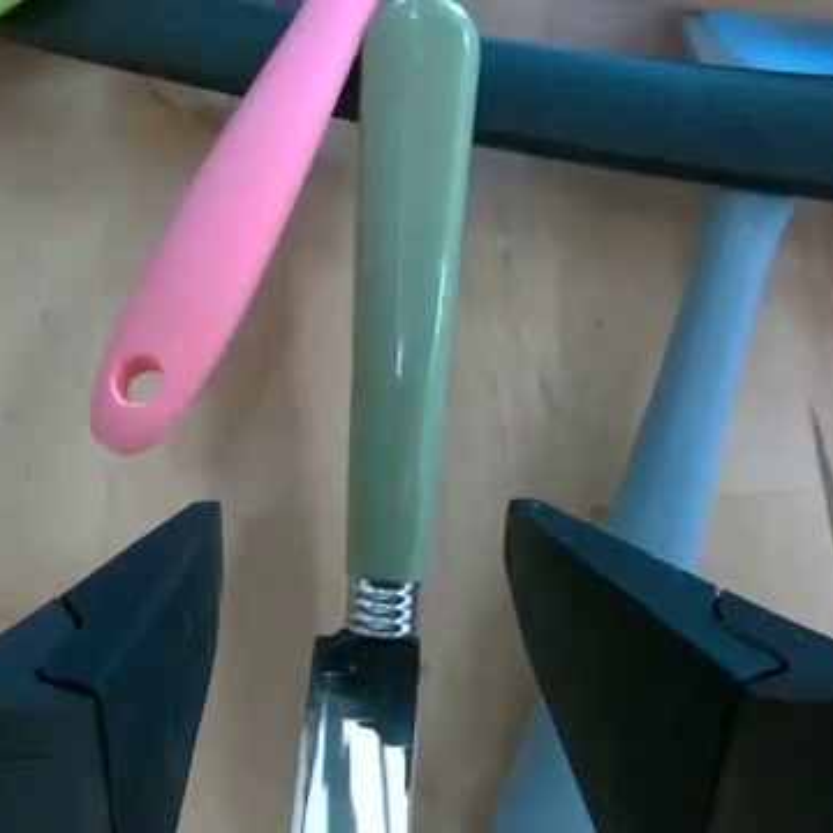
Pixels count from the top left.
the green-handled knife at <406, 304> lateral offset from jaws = 0.5 centimetres to the right.
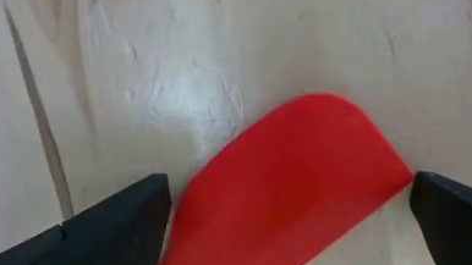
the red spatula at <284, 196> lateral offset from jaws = 0.6 centimetres to the left.
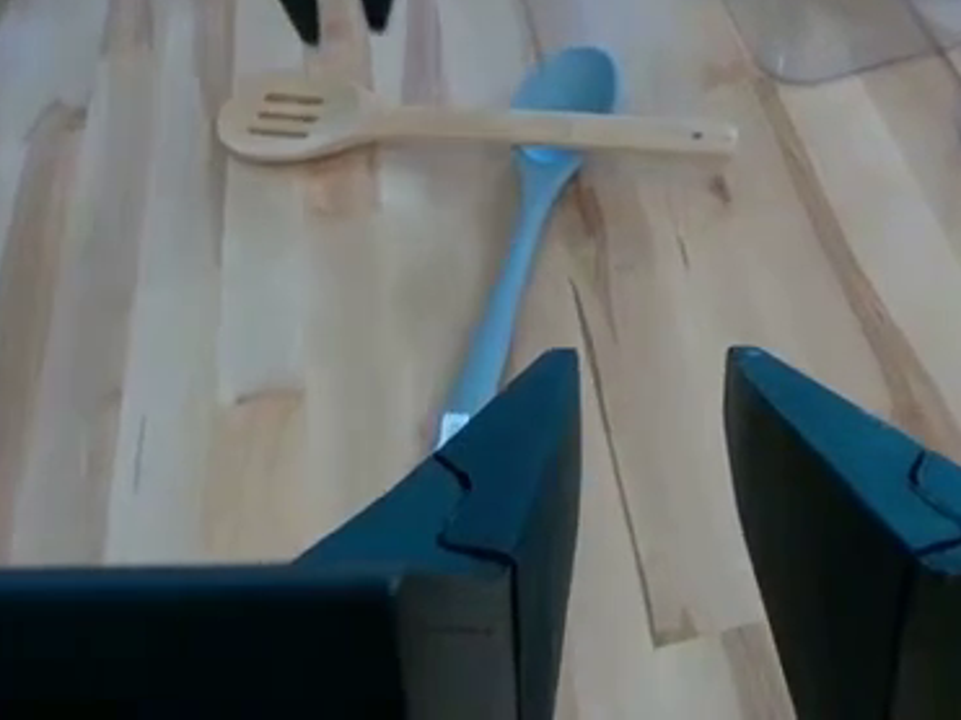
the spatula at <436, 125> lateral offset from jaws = 9.1 centimetres to the left.
